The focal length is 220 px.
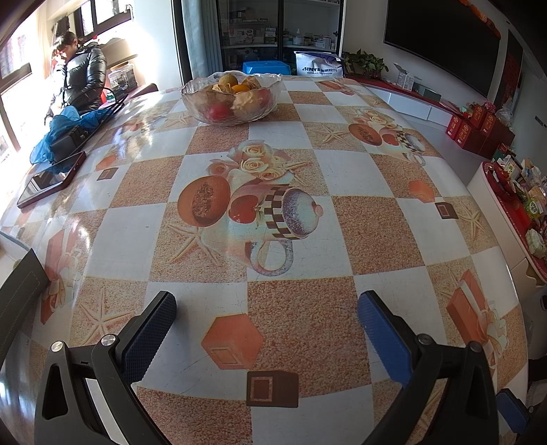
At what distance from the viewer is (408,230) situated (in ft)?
0.465

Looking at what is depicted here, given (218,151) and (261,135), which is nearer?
(218,151)

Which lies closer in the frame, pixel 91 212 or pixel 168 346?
pixel 168 346

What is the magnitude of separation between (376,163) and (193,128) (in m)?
0.211

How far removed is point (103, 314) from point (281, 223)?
136 millimetres

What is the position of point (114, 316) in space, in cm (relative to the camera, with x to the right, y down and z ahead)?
(-9.8, 5.6, 9.6)

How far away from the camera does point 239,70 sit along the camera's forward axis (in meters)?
1.330

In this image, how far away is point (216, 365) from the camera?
87mm

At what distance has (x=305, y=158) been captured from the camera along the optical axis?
0.625 ft

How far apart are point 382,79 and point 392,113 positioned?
6.245 feet

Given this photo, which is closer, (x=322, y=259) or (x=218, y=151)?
(x=322, y=259)

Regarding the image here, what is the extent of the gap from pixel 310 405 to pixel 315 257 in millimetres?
86

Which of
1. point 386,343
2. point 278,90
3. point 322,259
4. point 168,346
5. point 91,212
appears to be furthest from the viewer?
point 278,90

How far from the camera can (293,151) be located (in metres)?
0.196

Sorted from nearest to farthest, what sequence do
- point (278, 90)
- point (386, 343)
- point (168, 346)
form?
point (386, 343)
point (168, 346)
point (278, 90)

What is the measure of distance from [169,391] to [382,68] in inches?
90.59

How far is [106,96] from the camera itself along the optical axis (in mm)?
680

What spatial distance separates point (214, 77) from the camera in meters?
0.243

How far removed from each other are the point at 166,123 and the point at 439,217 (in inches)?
13.12

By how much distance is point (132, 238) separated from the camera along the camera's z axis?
0.432 ft

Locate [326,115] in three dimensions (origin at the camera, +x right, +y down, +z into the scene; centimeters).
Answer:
(7.1, -14.2, 25.6)

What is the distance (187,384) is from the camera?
7.9 centimetres

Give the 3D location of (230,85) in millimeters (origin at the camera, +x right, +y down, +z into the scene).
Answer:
(-52, -173, 228)
